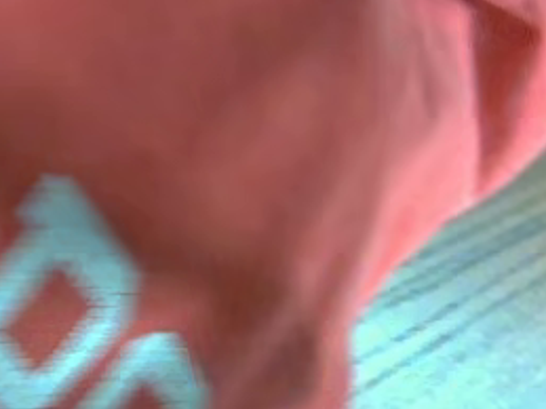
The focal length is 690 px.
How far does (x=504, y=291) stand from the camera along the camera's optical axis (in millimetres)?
244

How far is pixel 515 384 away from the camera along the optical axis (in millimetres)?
251

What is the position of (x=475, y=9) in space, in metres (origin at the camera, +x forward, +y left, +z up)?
(0.202, -0.056, 0.055)

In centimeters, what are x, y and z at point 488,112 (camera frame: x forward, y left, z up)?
(20.9, -6.2, 2.6)

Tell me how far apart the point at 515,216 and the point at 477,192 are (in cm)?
3.5

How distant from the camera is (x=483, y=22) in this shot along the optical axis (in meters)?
0.204

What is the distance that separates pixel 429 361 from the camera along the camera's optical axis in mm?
220

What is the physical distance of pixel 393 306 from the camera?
209 millimetres

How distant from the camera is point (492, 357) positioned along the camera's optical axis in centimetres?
24.2

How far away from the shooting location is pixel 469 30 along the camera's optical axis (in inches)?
7.98

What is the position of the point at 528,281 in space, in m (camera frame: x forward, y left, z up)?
(0.252, -0.089, -0.027)

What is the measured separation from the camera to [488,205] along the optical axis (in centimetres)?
23.5

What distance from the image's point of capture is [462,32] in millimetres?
202
